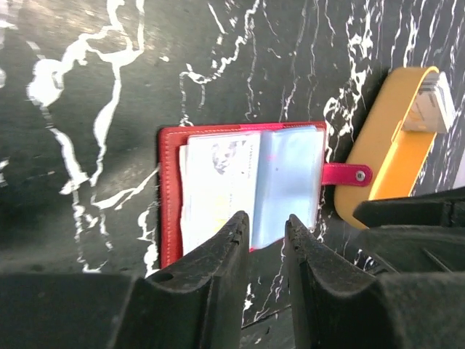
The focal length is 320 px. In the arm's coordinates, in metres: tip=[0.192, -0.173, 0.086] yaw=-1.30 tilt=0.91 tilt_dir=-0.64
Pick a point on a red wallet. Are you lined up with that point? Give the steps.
Red wallet: at (338, 174)
Spot straight below the gripper: (192, 179)
Offset right in the picture ≈ 0.154 m
Offset up in the picture ≈ -0.036 m
Picture right, in the arm's axes = (cos(yaw), sin(yaw)) = (cos(-1.30), sin(-1.30)) = (0.267, -0.964)
Picture up, in the arm's axes = (-sin(yaw), cos(yaw)) = (0.964, 0.267)
Move = offset right × picture right + offset up × picture up = 0.154 × (0.267, -0.964) + (-0.036) × (0.964, 0.267) = (0.006, -0.158) m
Target = tip + move = (0.192, -0.173) + (0.006, -0.158) = (0.198, -0.331) m
Distance to move = √(0.006² + (-0.158)²) = 0.158 m
Lined up (within 0.02 m)? 0.158 ≥ 0.02, so no
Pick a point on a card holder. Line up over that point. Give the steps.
Card holder: at (283, 183)
Spot straight below the gripper: (192, 179)
Offset right in the picture ≈ 0.079 m
Offset up in the picture ≈ -0.024 m
Picture right, in the arm's axes = (cos(yaw), sin(yaw)) = (cos(-1.30), sin(-1.30)) = (0.267, -0.964)
Picture up, in the arm's axes = (-sin(yaw), cos(yaw)) = (0.964, 0.267)
Move = offset right × picture right + offset up × picture up = 0.079 × (0.267, -0.964) + (-0.024) × (0.964, 0.267) = (-0.002, -0.083) m
Target = tip + move = (0.192, -0.173) + (-0.002, -0.083) = (0.190, -0.256) m
Distance to move = √((-0.002)² + (-0.083)²) = 0.083 m
Lined up before moving (within 0.02 m)? 0.083 ≥ 0.02, so no
